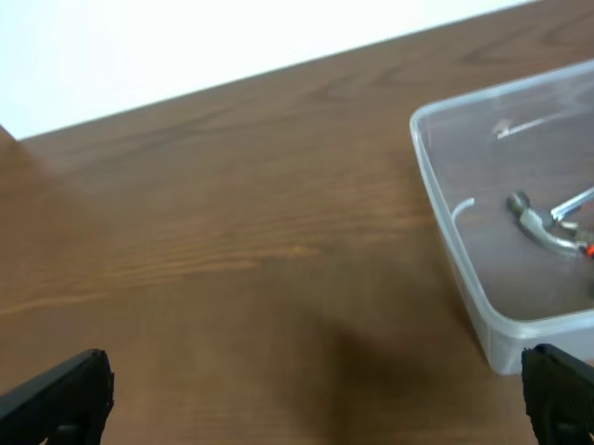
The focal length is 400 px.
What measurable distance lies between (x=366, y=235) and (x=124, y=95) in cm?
48.5

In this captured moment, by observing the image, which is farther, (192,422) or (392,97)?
(392,97)

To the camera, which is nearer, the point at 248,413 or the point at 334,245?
the point at 248,413

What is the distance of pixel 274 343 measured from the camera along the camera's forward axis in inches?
12.75

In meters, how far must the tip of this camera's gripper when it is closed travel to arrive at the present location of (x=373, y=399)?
0.20

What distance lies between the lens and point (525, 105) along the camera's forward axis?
29.0 centimetres

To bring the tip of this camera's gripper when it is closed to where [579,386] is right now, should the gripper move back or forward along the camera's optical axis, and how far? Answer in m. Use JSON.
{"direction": "back", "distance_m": 0.025}

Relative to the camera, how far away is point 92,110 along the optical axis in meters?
0.67

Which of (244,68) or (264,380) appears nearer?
(264,380)

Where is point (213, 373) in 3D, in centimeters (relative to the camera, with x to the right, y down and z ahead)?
(-6.5, 12.0, 32.4)

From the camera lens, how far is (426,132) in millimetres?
296

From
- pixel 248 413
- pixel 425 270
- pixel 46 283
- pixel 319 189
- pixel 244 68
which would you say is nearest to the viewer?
pixel 248 413

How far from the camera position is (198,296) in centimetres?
37.9

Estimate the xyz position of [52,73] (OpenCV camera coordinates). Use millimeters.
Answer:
(-359, -220, 621)

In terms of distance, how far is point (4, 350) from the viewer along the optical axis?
0.41 meters

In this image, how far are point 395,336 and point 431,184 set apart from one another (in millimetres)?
120

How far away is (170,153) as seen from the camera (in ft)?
1.79

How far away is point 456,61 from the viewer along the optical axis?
48.7 centimetres

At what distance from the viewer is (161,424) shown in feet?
1.02

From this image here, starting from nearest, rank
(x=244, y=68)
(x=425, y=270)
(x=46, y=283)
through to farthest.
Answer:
(x=425, y=270), (x=46, y=283), (x=244, y=68)

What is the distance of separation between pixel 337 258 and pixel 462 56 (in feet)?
1.07

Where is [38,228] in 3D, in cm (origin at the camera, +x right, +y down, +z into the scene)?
(-32.1, 0.7, 52.8)

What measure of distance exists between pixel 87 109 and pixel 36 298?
34.8cm

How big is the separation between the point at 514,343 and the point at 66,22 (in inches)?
25.51

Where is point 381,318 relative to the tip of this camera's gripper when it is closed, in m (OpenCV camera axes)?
(0.059, 0.041, 0.213)

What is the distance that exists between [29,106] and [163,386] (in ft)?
1.83

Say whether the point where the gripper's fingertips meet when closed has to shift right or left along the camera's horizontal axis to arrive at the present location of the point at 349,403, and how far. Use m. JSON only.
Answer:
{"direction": "right", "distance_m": 0.030}
